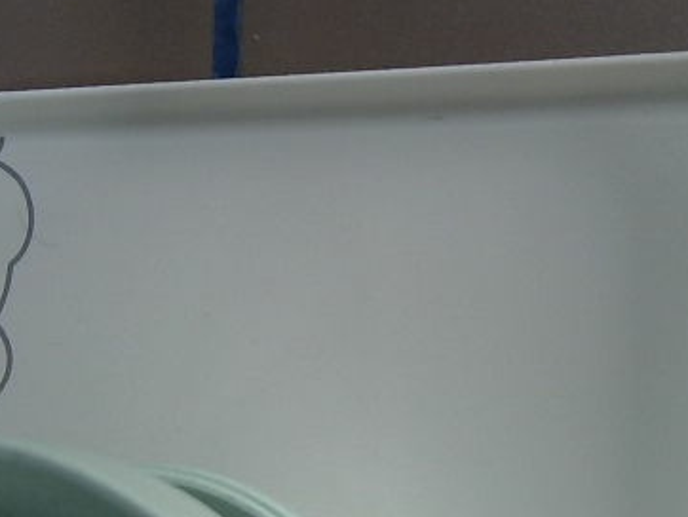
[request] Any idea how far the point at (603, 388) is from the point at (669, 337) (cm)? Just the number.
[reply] 2.3
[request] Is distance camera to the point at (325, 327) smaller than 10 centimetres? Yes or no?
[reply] no
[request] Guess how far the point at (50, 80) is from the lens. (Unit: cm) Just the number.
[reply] 31.6
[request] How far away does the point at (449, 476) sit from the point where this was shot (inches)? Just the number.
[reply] 10.4
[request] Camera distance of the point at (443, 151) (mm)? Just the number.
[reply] 280
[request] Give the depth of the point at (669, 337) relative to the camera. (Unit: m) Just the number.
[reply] 0.257
